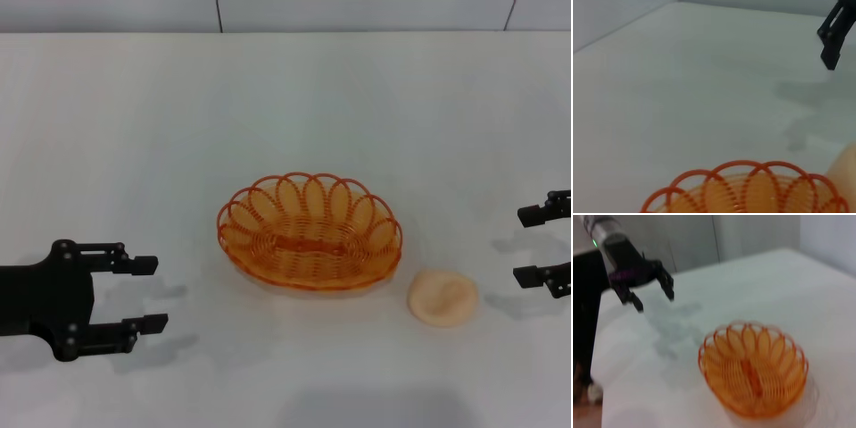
[request] depth from camera for the surface at <683, 124>
Give it in cm.
[reply] Approximately 56.0 cm
[request] If I'm looking through this camera, how far away is the surface at <772, 39>? Give it in cm.
[reply] Approximately 78.7 cm
[request] Which one is more distant from the lens: the surface at <747, 137> or the surface at <576, 27>?
[reply] The surface at <576, 27>
[request] camera to the surface at <582, 27> distance pls
Give it in cm.
[reply] Approximately 73.1 cm
[request] Please tell me the depth of the surface at <649, 60> as seen from the camera. Give it in cm.
[reply] Approximately 71.6 cm
[request] Measure the surface at <747, 137> to the surface at <683, 124>, straight line. Give it in cm.
[reply] Approximately 6.8 cm
[request] In this picture, how far from the camera is the surface at <749, 82>? Give it in cm.
[reply] Approximately 65.2 cm
[request] how far the surface at <582, 27> from the surface at <749, 82>
Give it in cm.
[reply] Approximately 23.5 cm
